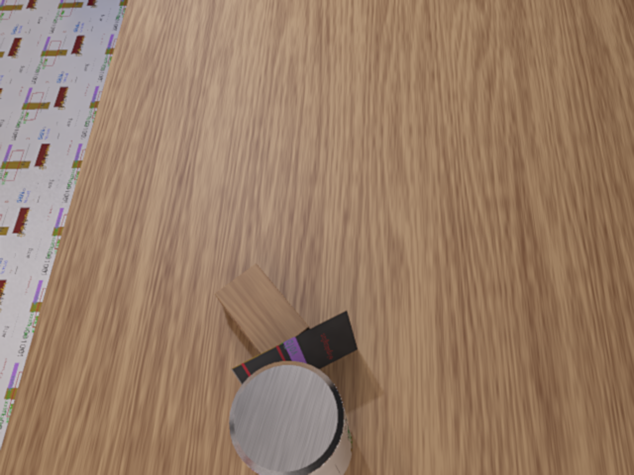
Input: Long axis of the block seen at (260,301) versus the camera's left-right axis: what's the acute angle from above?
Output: 52°
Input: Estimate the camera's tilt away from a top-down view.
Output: 29°
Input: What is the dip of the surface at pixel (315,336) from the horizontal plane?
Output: 80°
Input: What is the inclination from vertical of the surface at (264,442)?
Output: 90°
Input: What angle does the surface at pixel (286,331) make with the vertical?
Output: 90°
